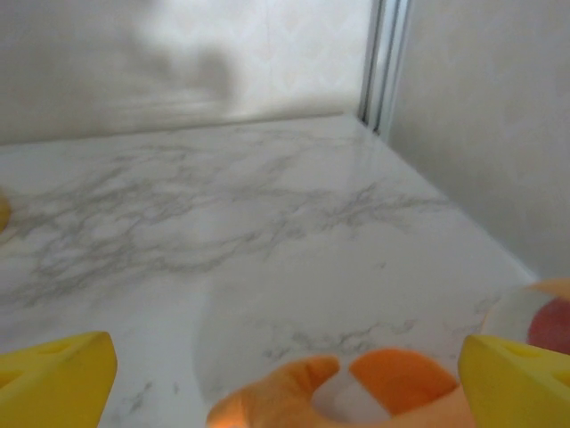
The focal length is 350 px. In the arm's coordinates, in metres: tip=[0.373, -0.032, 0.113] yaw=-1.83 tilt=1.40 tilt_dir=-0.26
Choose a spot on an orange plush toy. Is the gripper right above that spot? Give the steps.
Orange plush toy: pixel (419, 392)
Where the gripper would land: below the image
Offset right in the image ~ 0.055 m
Offset up in the image ~ 0.023 m
Image right, in the arm's axes = (cos(yaw), sin(yaw)) = (cos(-1.83), sin(-1.83)) = (-0.256, -0.967)
Image up, in the arm's axes = (-sin(yaw), cos(yaw)) = (0.967, -0.256)
Move = offset right * image right + offset up * image up = 0.055 * (-0.256, -0.967) + 0.023 * (0.967, -0.256) = (0.008, -0.059) m
Target = tip + move = (0.373, -0.032) + (0.008, -0.059) = (0.381, -0.091) m
Distance to move = sqrt(0.008**2 + (-0.059)**2) = 0.060 m
Lined up (within 0.02 m)? 0.060 >= 0.02, so no
